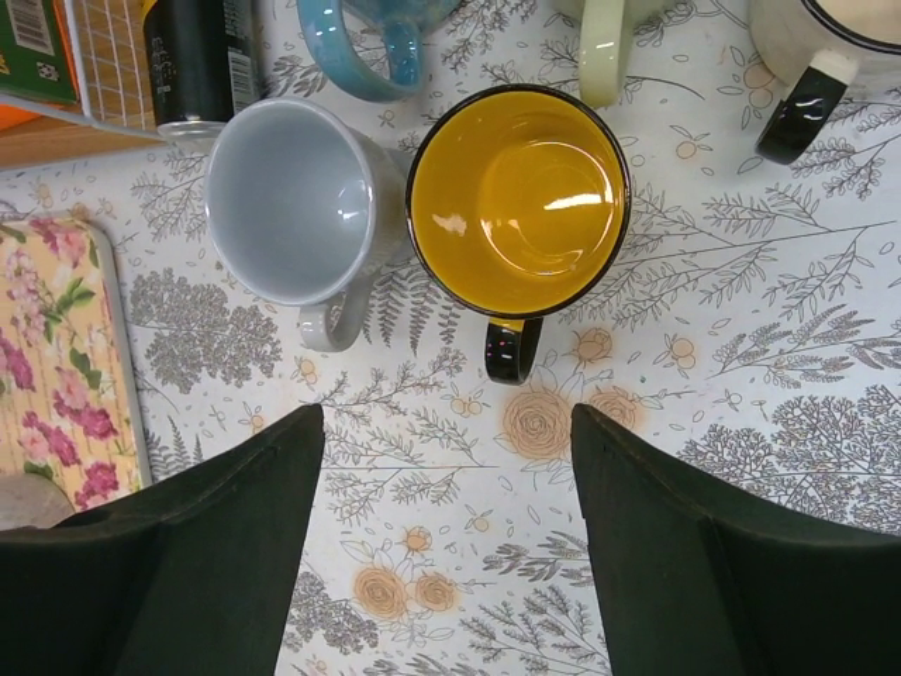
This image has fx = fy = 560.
The handle at pixel (798, 119) is roughly 15mm across.
The direct distance between the can at pixel (202, 55) and the blue mug at pixel (401, 20) works out to 108mm.
Measured from the camera, the blue mug is 264mm away.
The camera sees the can at a depth of 284mm.
